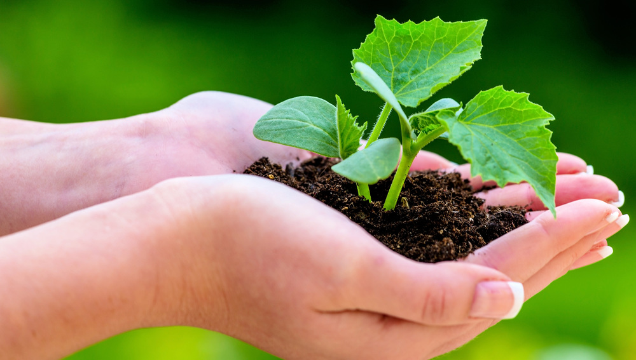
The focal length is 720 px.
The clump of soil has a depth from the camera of 27.1 centimetres.
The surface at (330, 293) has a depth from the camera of 22.7 centimetres.
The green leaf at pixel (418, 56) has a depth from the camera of 28.3 centimetres.
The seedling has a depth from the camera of 28.0 centimetres.
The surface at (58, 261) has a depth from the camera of 23.1 centimetres.
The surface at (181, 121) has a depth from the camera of 34.5 centimetres.
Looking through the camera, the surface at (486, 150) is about 24.8 centimetres away.
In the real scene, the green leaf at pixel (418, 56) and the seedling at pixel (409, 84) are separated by 1.3 centimetres, point to point.
